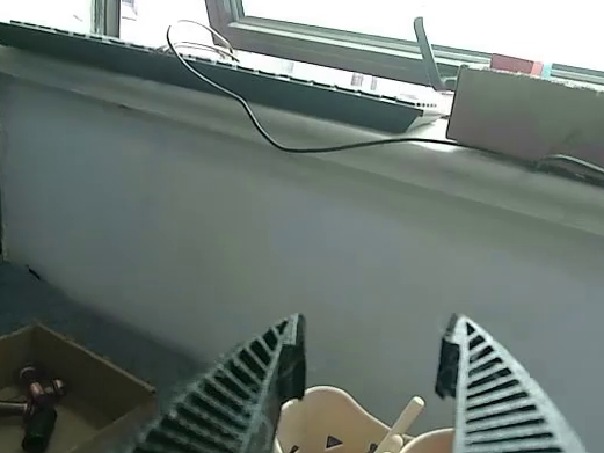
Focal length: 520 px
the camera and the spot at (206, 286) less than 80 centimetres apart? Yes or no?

yes

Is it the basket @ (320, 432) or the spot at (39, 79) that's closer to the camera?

basket @ (320, 432)

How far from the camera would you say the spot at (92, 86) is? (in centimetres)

51.2

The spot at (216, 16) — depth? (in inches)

34.8

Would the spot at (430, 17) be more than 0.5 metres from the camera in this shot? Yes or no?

yes

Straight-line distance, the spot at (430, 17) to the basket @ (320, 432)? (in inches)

25.4

